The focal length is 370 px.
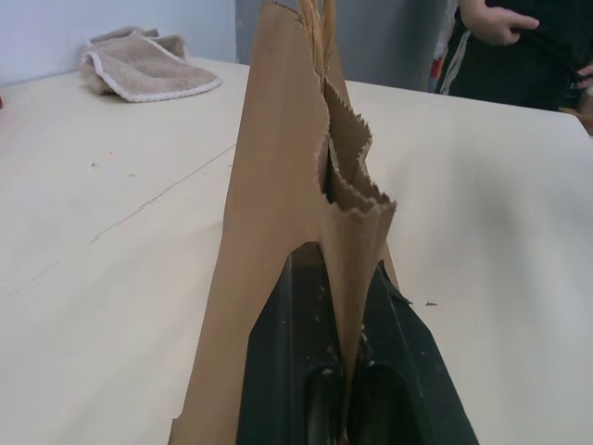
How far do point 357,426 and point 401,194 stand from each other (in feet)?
0.942

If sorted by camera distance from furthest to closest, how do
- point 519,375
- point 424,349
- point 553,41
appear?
point 553,41 > point 519,375 > point 424,349

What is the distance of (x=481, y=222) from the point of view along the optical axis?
306 millimetres

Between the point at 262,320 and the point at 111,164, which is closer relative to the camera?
the point at 262,320

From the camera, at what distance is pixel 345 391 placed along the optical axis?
0.201ft

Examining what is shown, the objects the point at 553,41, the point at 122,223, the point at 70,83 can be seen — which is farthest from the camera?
the point at 553,41

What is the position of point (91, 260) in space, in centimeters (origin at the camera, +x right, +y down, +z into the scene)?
(-13.5, 2.4, 24.1)

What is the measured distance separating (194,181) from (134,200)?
54mm

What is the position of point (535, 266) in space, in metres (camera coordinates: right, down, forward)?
(0.174, 0.031, 0.264)

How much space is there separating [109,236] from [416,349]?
251 millimetres

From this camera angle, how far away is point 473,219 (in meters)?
0.309

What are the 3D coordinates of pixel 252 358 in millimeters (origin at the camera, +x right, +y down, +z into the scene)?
(-7, 22, 61)

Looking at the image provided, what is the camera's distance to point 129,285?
0.225 meters

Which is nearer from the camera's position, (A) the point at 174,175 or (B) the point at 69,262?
(B) the point at 69,262

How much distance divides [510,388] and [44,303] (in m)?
0.259

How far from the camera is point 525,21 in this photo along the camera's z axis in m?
0.844

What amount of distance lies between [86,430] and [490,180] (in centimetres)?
38.0

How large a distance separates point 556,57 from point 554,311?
0.901 meters

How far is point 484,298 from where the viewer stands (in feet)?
0.768

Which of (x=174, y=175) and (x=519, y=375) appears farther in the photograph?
(x=174, y=175)

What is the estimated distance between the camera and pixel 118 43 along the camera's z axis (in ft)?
1.787

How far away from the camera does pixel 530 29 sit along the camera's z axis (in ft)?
2.788

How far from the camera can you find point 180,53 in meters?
0.653
